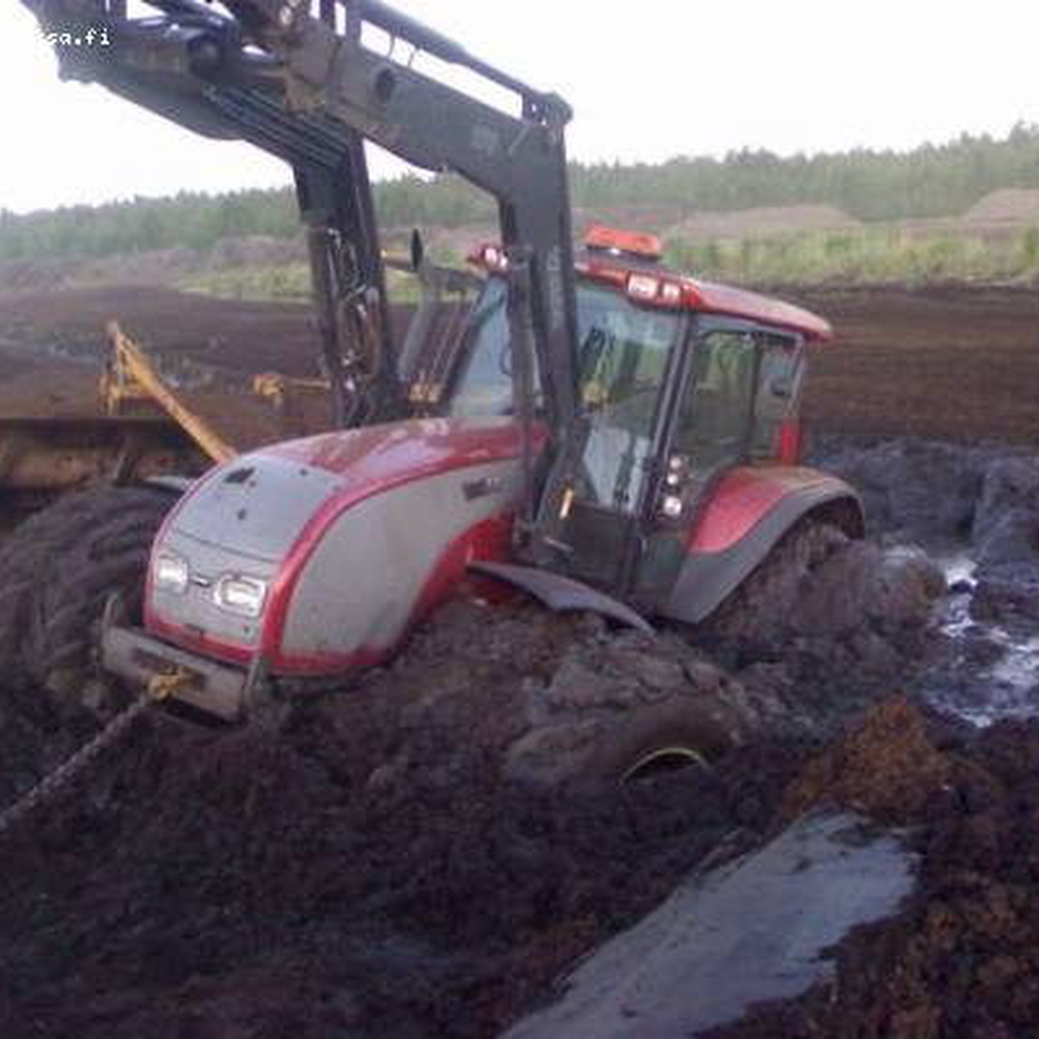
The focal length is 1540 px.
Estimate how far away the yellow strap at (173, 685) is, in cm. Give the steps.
Edges: (146, 694), (194, 671)
True size: about 19.5 cm
Size in pixels = sqrt((194 - 146)^2 + (694 - 671)^2) = 53 px
Distance = focal length * true size / size in pixels = 1540 * 19.5 / 53 = 566.6 cm
